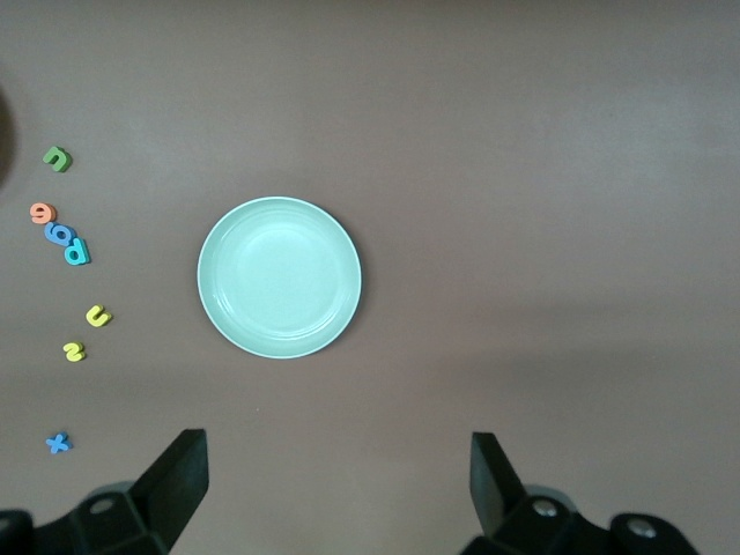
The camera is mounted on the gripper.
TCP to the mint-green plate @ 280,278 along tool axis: 0.40 m.
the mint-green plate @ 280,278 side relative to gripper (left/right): Left.
